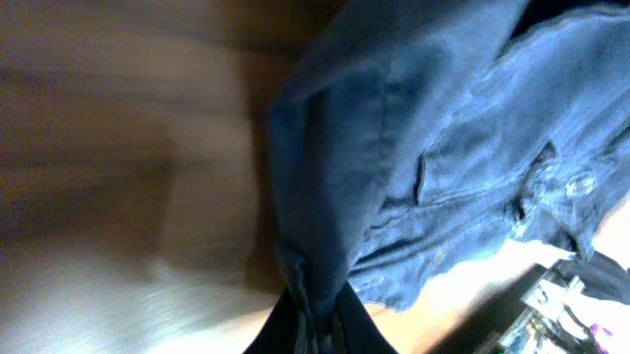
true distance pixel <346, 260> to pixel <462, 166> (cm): 7.2
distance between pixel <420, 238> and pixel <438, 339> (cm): 16.5
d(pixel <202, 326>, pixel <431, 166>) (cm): 9.3
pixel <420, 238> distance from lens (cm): 14.1
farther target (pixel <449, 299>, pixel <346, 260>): pixel <449, 299>
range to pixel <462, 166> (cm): 13.7
